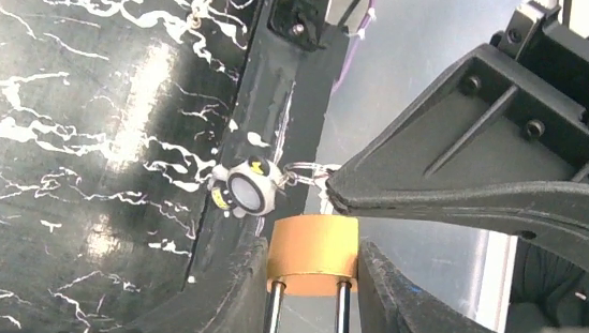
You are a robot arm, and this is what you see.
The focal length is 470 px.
range offset the spot at pixel (x=210, y=11) behind the spot at pixel (x=46, y=32) (inches)	3.5
range offset the spot at pixel (x=238, y=126) behind the spot at pixel (x=108, y=206) (inches)	3.3
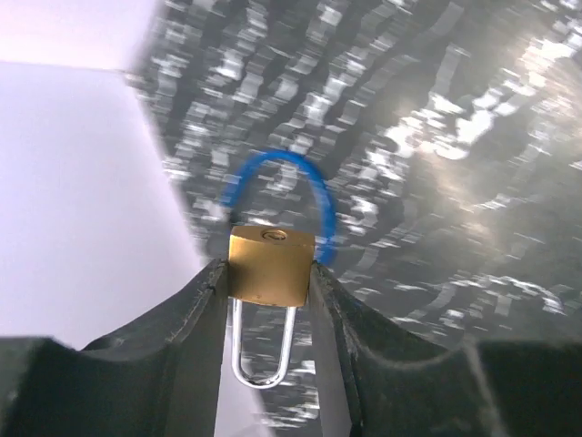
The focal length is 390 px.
range offset the spot at pixel (x=66, y=97) behind the spot at pixel (x=562, y=50) (inches)	19.0
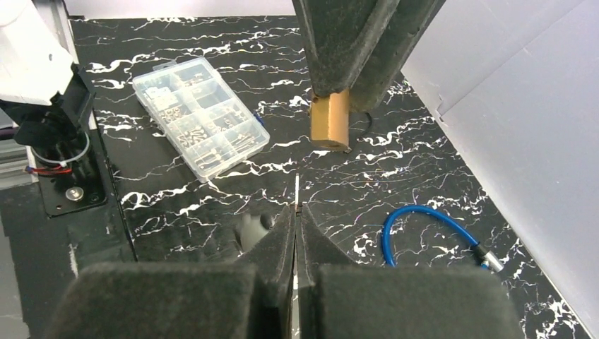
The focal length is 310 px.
range offset the spot at pixel (x=582, y=313) behind the spot at pixel (x=345, y=32) (inches)	20.2
